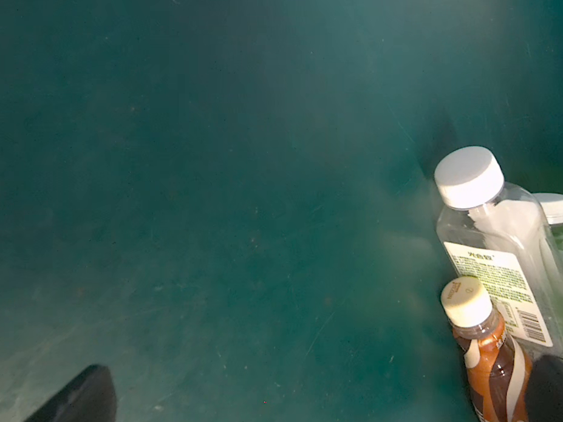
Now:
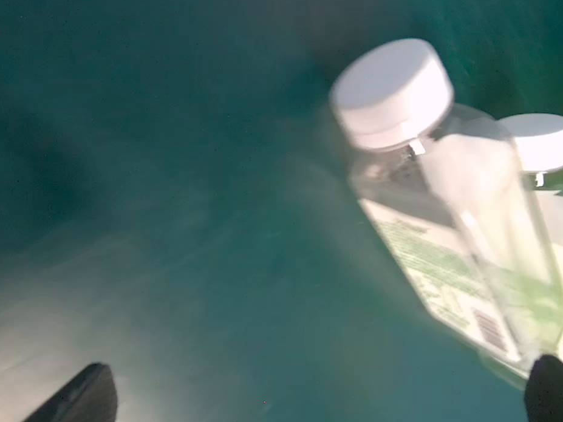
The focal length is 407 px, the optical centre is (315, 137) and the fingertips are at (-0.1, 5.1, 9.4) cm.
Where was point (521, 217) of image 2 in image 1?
[548, 253]
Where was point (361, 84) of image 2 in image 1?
[452, 170]
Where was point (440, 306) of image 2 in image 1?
[496, 310]
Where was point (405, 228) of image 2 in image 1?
[475, 258]
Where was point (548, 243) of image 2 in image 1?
out of view
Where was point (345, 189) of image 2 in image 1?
[433, 232]
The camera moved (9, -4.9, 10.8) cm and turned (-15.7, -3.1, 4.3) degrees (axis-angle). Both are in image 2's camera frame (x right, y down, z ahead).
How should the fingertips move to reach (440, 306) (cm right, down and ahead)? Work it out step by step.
Match in image 1: (496, 310)
Lens distortion: small
Without the rotation = (496, 310) rotated by (15.7, 3.1, -4.3) degrees = (517, 178)
Parallax in y = 178 - 306 = -128 px
Pixels from centre = 178 - 137 = 41 px
Depth = (focal length * move down - pixels from centre * move ahead) / parallax = (407 * (-4.9) - 41 * 10.8) / (-128) = (-1994.3 - 442.8) / (-128) = -2437.1 / (-128) = 19.0 cm
Right of the camera ~ 5.8 cm
Down from the camera ~ 7.3 cm
Offset = (right, down, depth) - fingertips = (5.8, 7.3, 19.0) - (-0.1, 5.1, 9.4) = (5.9, 2.2, 9.6) cm
Would the fingertips close on that exact spot? no
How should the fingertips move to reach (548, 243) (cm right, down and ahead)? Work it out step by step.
Match in image 1: out of view, so can't triangulate
Depth ~ 19.6 cm
Right of the camera ~ 11.2 cm
Down from the camera ~ 4.7 cm
Offset = (right, down, depth) - fingertips = (11.2, 4.7, 19.6) - (-0.1, 5.1, 9.4) = (11.3, -0.4, 10.2) cm
Would the fingertips close on that exact spot? no
